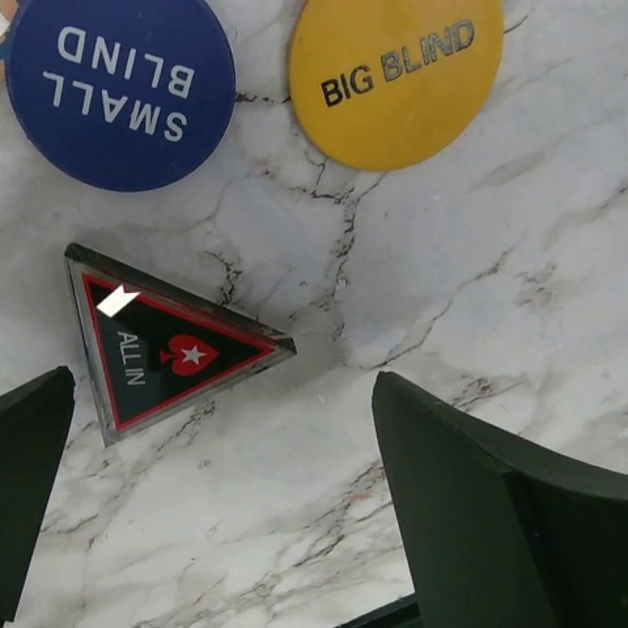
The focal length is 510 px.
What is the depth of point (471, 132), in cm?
12.7
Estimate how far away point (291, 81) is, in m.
0.114
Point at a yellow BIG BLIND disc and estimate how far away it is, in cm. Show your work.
Location: (390, 75)
Edge pixels: (289, 85), (492, 85)
Span in pixels = 492 - 289 = 203 px
True span ≈ 4.7 cm
Depth = focal length · true span / span in pixels = 510 · 4.7 / 203 = 11.8 cm
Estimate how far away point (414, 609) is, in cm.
27.3
